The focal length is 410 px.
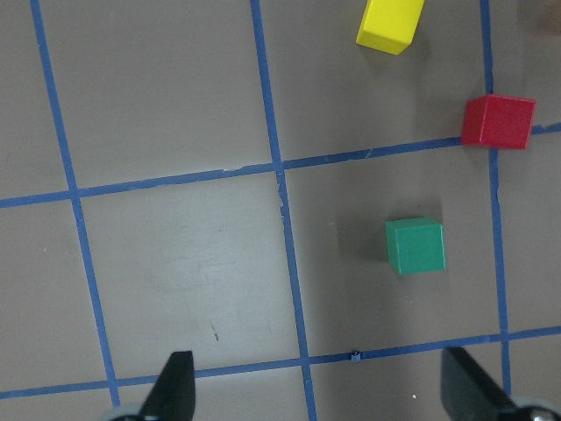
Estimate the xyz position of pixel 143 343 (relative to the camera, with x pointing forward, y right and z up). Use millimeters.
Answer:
(497, -173, -164)

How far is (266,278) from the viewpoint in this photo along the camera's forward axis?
482 millimetres

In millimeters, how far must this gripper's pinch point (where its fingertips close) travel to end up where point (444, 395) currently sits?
49

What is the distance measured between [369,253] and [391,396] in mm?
184

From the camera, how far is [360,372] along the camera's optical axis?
497mm

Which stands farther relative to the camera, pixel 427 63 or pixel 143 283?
pixel 143 283

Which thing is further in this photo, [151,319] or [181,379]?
[151,319]

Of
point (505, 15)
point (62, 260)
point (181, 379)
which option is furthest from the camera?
point (62, 260)

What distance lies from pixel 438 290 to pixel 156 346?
348 mm

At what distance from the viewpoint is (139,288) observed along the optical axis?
0.487 meters

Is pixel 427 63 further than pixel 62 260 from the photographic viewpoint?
No

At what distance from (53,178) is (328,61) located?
1.119 feet

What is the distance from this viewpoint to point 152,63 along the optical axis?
1.475ft

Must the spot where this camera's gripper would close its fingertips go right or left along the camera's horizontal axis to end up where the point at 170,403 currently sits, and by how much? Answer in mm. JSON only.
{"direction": "left", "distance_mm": 45}

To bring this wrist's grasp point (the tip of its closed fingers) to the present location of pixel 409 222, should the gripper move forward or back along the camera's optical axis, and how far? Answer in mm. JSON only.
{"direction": "forward", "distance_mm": 285}

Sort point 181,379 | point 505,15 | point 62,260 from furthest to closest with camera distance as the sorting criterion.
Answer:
point 62,260 > point 505,15 > point 181,379

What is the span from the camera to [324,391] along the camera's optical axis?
1.645ft

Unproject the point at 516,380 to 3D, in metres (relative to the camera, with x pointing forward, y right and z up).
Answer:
(0.494, 0.284, -0.209)

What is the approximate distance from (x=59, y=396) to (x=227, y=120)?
40.5 cm

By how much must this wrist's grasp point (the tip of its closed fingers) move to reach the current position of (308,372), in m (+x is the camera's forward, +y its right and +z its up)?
(0.338, 0.018, -0.141)

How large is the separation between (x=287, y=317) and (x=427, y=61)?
1.092 ft

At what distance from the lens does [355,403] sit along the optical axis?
0.503 metres

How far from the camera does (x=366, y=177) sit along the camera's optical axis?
0.463 meters

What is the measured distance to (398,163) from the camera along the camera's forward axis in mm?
460

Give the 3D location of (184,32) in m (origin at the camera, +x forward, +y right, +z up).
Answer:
(0.444, -0.110, 0.194)

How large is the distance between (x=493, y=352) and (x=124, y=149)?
499mm

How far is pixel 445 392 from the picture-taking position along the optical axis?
0.142 meters
